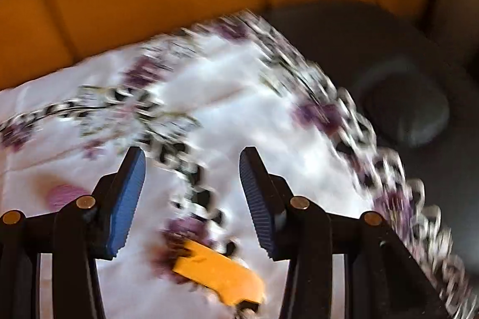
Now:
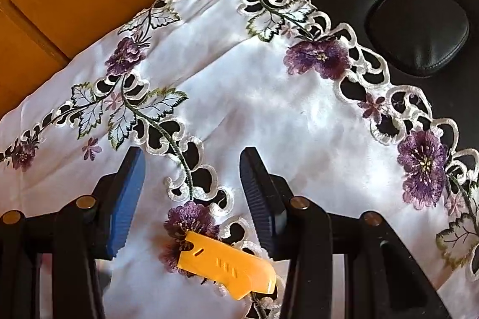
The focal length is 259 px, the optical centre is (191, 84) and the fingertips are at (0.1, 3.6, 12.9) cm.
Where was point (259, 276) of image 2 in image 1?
[250, 286]
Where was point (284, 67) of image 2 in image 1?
[289, 118]
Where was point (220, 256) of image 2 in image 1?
[216, 264]
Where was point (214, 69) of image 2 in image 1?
[227, 107]
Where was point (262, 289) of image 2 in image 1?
[252, 297]
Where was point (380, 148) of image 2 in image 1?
[359, 199]
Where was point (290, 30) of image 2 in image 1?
[299, 88]
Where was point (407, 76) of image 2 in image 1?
[389, 145]
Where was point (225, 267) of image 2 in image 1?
[221, 275]
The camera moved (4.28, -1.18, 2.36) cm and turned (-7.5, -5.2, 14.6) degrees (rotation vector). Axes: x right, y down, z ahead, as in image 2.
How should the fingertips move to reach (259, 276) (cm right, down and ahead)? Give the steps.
In image 1: (250, 286)
Lens distortion: large, but it mostly cancels out here
Corrected for the turn = (250, 286) rotated by (7.5, 5.2, -14.6) degrees = (312, 220)
Disparity in y = 220 − 276 = -56 px
Pixels from centre = 220 − 84 = 136 px
Depth = (focal length × move down − pixels from centre × move ahead) / disparity = (259 × (-1.18) − 136 × 2.36) / (-56) = (-305.62 − 320.96) / (-56) = -626.58 / (-56) = 11.2 cm
Right of the camera ≈ 3.8 cm
Down from the camera ≈ 10.8 cm
Offset = (right, down, depth) − fingertips = (3.8, 10.8, 11.2) − (0.1, 3.6, 12.9) = (3.7, 7.2, -1.7) cm
Between the fingers? no
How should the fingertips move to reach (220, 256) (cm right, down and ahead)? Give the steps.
In image 1: (216, 264)
Lens distortion: too large to triangulate
Depth by eye ≈ 13.6 cm
Right of the camera ≈ 1.8 cm
Down from the camera ≈ 10.8 cm
Offset = (right, down, depth) − fingertips = (1.8, 10.8, 13.6) − (0.1, 3.6, 12.9) = (1.7, 7.2, 0.7) cm
Between the fingers? no
